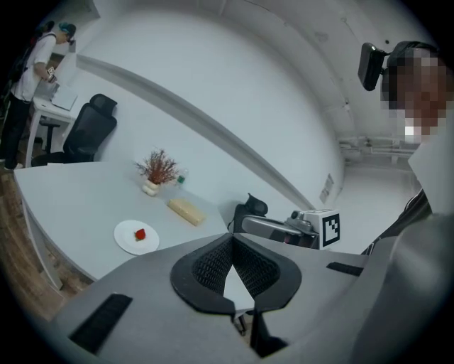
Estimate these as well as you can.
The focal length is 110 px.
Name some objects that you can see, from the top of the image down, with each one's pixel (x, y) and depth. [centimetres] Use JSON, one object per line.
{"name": "dried red flower", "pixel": [159, 168], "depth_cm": 53.1}
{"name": "white vase", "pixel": [151, 189], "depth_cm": 54.6}
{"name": "black office chair", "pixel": [253, 206], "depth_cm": 111.0}
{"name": "yellow rectangular block", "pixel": [183, 207], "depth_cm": 60.0}
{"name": "red strawberry", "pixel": [140, 234], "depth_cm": 26.9}

